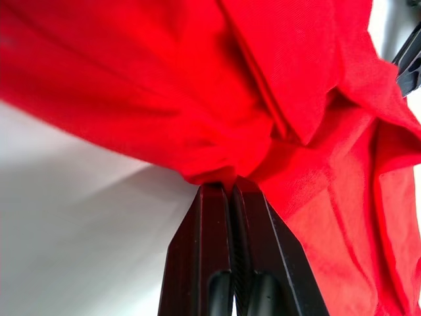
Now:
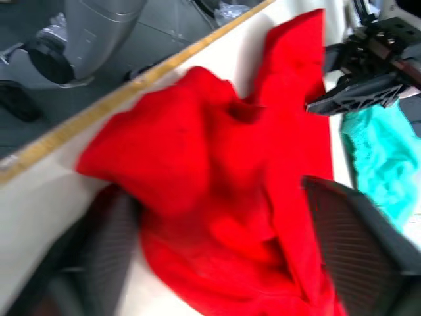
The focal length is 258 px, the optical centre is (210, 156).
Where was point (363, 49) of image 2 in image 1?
out of view
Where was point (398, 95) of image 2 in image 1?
out of view
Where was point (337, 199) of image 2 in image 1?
on the gripper
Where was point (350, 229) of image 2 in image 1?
on the gripper
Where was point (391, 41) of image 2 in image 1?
out of view
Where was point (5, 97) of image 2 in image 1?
out of view
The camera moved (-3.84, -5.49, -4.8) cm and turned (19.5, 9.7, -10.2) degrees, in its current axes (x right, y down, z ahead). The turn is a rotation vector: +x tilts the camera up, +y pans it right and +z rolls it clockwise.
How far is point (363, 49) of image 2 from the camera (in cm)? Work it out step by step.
Match in image 1: out of view, so can't triangulate
Depth by eye ≈ 20.3 cm
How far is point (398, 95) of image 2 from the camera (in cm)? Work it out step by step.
Match in image 1: out of view, so can't triangulate
Depth by eye ≈ 20.5 cm
